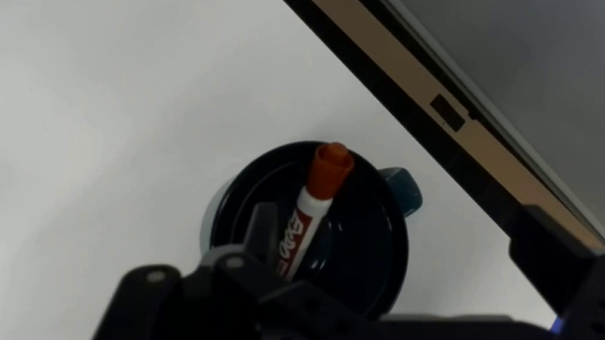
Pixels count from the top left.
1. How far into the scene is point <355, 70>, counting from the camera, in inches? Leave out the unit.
47.0
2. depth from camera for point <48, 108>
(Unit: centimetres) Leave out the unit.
26.0
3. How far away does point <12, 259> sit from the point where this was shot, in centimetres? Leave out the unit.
24.9
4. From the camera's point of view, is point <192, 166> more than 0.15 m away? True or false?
true
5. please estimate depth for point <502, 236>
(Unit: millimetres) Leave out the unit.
362
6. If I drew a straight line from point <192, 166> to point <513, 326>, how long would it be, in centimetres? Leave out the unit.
22.6
